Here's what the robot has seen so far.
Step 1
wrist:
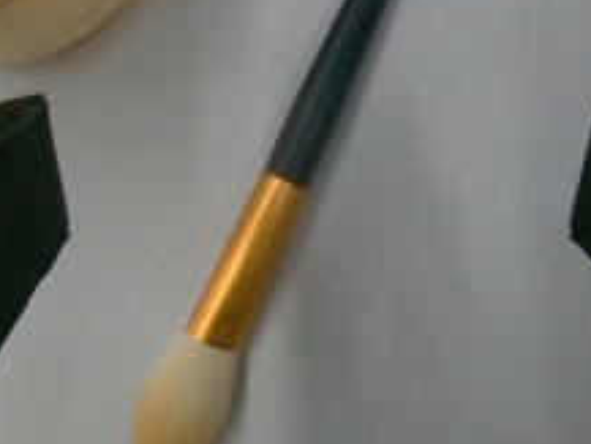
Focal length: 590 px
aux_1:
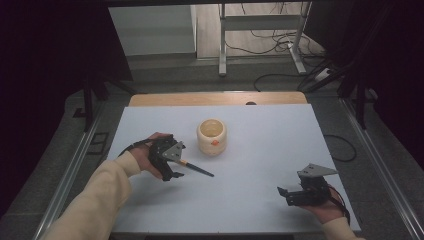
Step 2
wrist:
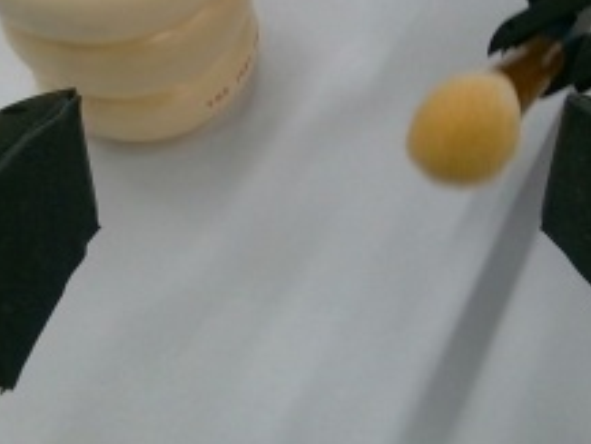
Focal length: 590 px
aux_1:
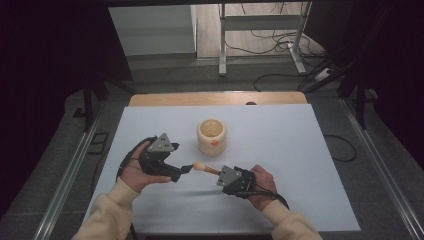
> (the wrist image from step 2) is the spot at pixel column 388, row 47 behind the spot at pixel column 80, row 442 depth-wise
yes
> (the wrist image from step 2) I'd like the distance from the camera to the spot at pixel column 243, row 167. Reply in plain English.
26.0 centimeters.
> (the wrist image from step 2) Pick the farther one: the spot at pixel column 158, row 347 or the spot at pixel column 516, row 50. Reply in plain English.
The spot at pixel column 158, row 347 is the more distant one.
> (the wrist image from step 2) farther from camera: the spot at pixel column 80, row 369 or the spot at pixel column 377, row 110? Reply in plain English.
The spot at pixel column 377, row 110, I'd say.
